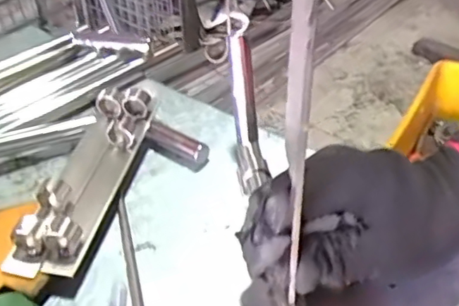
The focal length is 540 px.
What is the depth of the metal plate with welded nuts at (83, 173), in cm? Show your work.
Endpoints: (130, 87), (30, 278)
Physical size ≈ 17.0 cm
Size in pixels = sqrt((130 - 30)^2 + (278 - 87)^2) = 216 px
Distance from the camera = focal length * physical size / size in pixels = 540 * 17.0 / 216 = 42.5 cm
